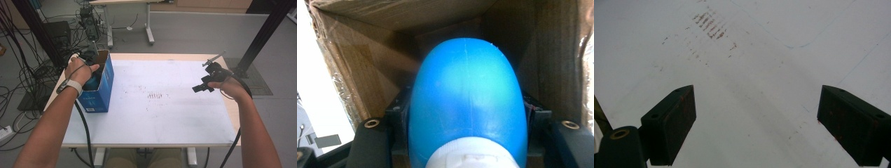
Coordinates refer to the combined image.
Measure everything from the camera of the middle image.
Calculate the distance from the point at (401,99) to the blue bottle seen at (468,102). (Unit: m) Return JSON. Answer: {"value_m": 0.04}
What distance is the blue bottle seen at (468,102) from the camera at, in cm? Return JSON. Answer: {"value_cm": 7}
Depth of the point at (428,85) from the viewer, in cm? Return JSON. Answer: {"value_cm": 7}
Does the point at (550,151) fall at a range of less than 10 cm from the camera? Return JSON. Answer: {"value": true}
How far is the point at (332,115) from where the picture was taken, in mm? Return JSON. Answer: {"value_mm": 270}
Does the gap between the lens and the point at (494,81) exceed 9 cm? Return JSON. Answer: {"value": false}
